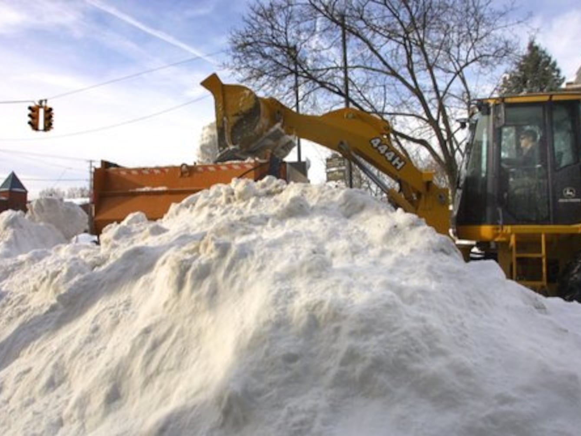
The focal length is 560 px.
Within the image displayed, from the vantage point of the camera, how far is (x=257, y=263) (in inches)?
156

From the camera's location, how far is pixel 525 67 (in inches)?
863

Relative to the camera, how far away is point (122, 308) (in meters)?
4.12

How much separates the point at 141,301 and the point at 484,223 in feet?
16.1

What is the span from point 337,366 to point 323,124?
4.81 m

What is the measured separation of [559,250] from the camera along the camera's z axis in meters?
7.37

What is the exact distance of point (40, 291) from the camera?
4.71 m

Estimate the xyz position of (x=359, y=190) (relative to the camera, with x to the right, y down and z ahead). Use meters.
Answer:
(0.68, -0.27, 5.54)

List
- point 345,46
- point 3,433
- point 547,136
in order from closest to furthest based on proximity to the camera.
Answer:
point 3,433, point 547,136, point 345,46

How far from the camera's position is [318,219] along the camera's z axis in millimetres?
4980

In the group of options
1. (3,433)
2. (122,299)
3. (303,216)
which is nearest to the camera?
(3,433)

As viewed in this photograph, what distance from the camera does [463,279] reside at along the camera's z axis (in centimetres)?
410

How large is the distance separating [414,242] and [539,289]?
3287mm

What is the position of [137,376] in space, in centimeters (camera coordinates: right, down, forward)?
(-93, 96, 338)

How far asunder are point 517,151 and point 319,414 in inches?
217

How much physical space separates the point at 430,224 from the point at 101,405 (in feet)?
16.7

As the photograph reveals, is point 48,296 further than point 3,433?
Yes

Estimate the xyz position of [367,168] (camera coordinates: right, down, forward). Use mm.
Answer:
(1062, -688, 7784)

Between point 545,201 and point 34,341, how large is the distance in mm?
6013

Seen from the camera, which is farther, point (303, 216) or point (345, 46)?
point (345, 46)

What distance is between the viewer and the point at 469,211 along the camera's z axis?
7.69 metres

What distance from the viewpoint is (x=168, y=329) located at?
365cm

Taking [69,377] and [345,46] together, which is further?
[345,46]
